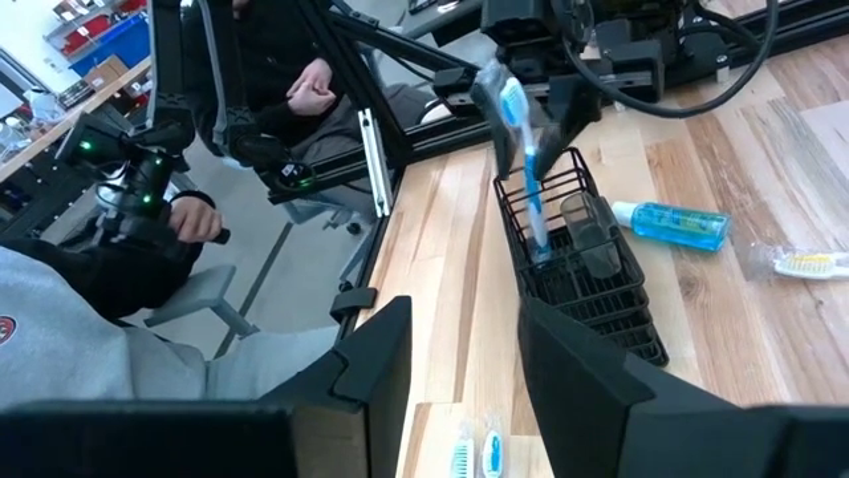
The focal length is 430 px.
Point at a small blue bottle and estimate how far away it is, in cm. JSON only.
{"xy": [673, 225], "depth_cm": 35.7}
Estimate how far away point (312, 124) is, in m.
0.743
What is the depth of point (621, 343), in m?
0.312
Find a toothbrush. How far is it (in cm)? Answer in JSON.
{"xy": [805, 266], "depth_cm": 29.6}
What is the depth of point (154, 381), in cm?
73.4
